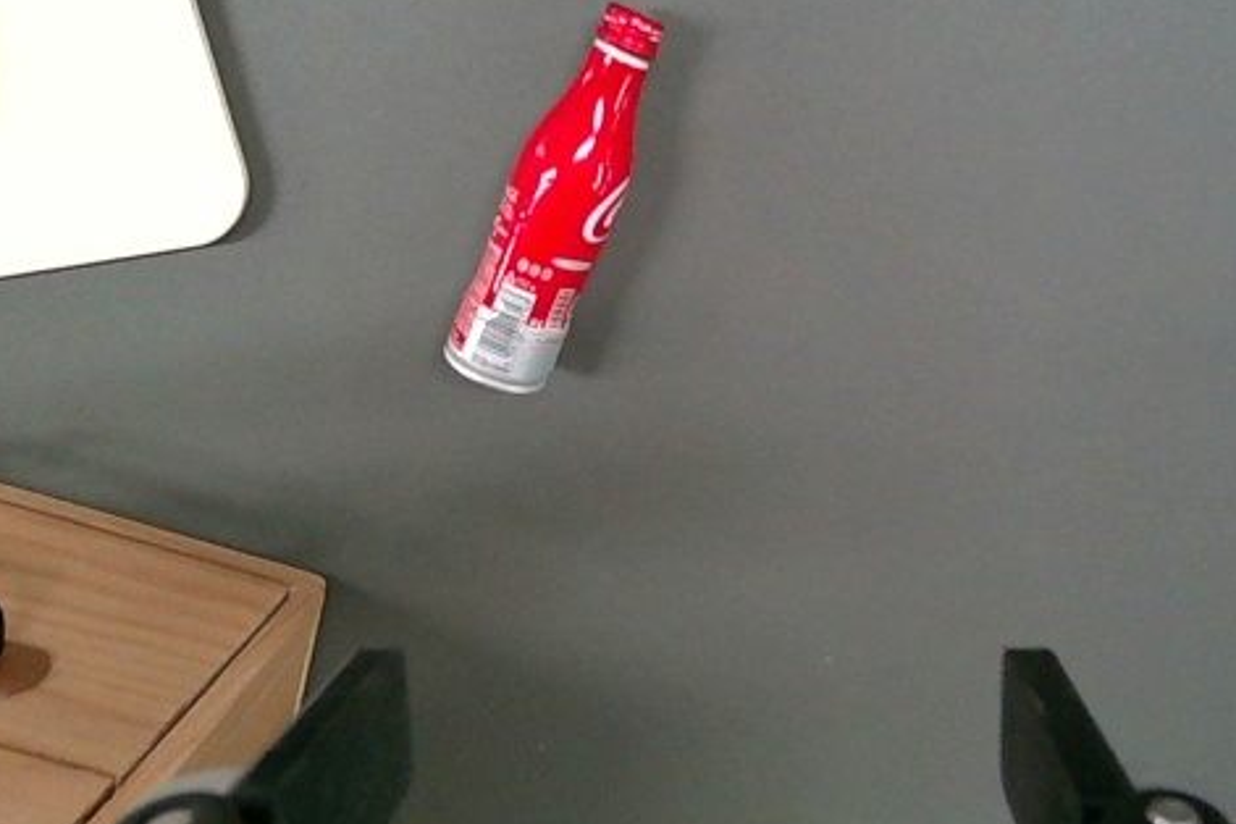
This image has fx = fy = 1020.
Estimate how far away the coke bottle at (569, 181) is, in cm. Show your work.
True size ≈ 18.4 cm
Endpoints: (485, 381), (640, 14)
Size in pixels = √((640 − 485)² + (381 − 14)²) = 398 px
Distance = focal length × true size ÷ size in pixels = 1020 × 18.4 ÷ 398 = 47.2 cm
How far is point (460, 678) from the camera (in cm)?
58.4
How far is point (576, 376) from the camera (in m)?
0.53
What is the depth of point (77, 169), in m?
0.50
